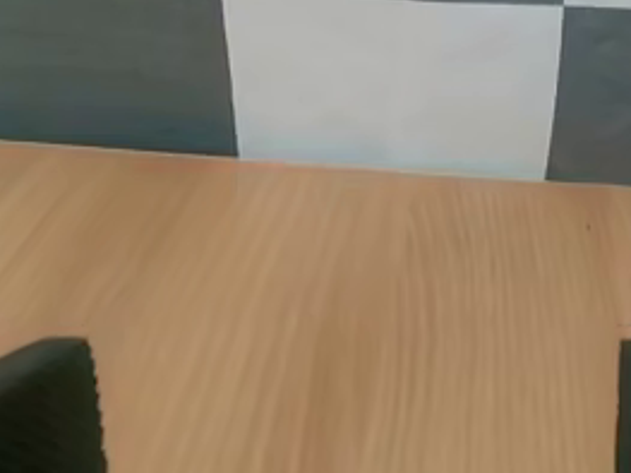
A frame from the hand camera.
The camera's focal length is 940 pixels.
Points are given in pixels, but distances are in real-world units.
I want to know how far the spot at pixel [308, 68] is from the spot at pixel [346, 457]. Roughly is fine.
Roughly 20 centimeters.

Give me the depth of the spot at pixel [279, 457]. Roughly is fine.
Roughly 31 centimeters.

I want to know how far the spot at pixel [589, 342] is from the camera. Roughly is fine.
Around 35 centimeters.

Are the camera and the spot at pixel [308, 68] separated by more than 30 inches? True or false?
False.

